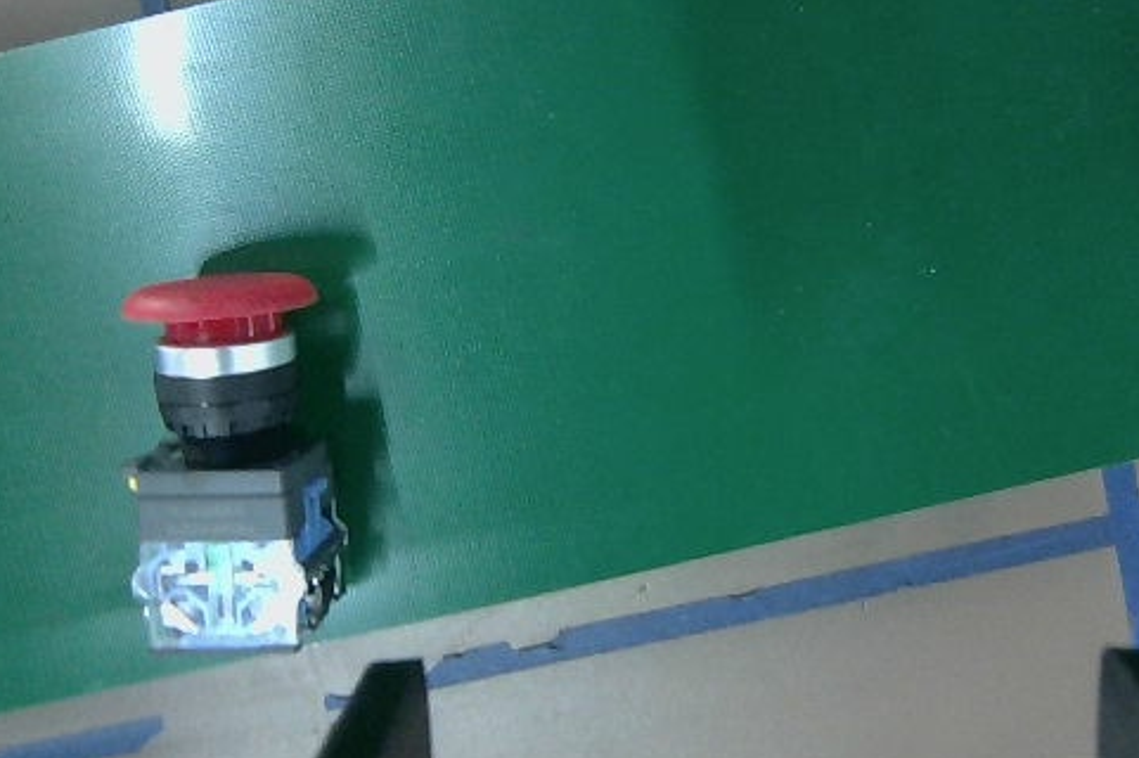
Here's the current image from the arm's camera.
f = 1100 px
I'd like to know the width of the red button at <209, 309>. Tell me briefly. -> Somewhere near 15 mm.
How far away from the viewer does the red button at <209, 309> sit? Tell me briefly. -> Somewhere near 234 mm.
